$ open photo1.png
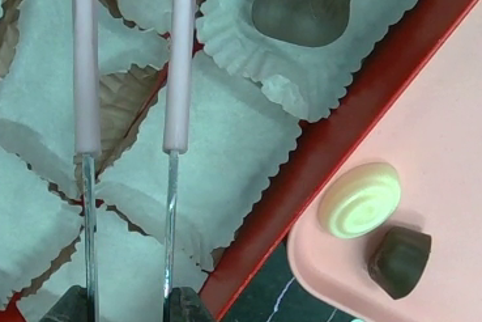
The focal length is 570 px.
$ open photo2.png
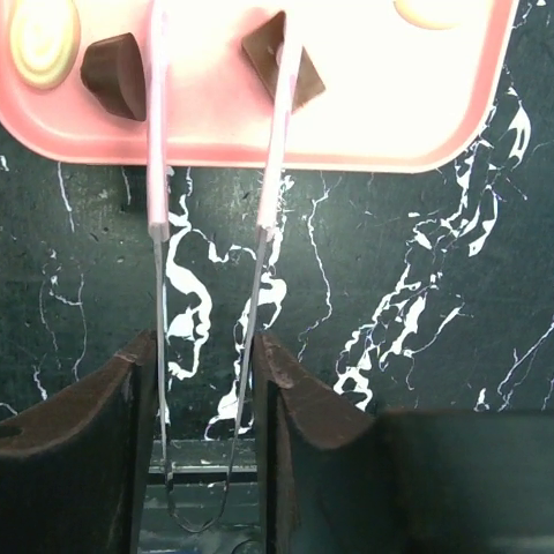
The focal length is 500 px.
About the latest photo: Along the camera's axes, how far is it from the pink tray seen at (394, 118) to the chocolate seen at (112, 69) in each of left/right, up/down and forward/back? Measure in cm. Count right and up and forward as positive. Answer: -12.1, 0.2, -4.9
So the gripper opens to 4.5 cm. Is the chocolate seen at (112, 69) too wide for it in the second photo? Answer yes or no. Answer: No.
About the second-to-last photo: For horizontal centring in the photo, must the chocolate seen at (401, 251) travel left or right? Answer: left
